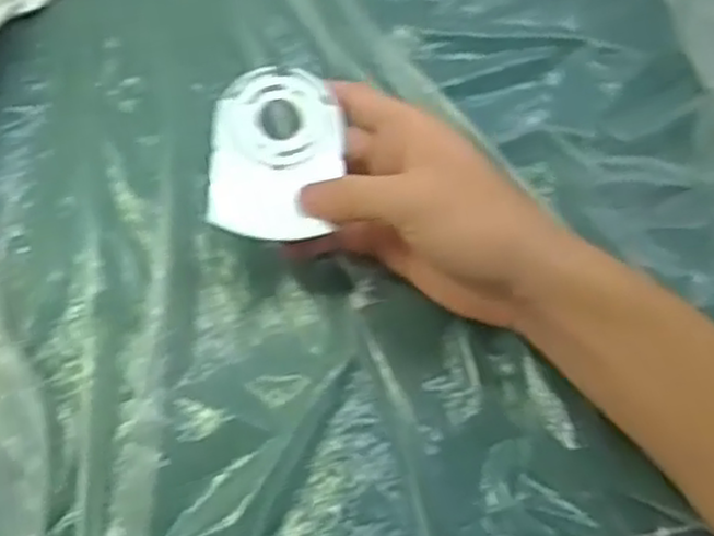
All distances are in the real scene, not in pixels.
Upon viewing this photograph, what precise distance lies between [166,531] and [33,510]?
58mm

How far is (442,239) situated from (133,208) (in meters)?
0.165

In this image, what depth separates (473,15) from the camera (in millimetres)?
452

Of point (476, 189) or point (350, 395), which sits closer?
point (476, 189)

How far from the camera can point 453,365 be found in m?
0.384

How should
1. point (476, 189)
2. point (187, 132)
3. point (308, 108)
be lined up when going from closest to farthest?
point (476, 189), point (308, 108), point (187, 132)

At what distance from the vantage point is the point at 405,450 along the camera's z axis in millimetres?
374

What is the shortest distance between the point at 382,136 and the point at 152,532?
0.197m

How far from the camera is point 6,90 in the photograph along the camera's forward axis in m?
0.425

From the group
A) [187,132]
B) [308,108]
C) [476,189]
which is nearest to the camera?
[476,189]

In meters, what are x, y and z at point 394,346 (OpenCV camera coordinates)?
(0.015, 0.034, 0.389)

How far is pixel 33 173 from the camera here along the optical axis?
1.372ft

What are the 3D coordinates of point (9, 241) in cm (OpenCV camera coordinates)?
(-17.8, -1.4, 40.8)

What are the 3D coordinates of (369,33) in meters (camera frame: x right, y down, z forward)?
(0.006, -0.126, 0.432)

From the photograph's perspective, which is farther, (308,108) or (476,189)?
(308,108)

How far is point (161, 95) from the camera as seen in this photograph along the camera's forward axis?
430 mm

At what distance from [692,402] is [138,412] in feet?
0.740

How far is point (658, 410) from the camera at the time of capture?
0.341m

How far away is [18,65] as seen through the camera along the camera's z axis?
0.430 meters

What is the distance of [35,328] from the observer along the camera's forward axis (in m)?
0.386

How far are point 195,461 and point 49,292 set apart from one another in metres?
0.108

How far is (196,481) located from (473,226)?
162 mm
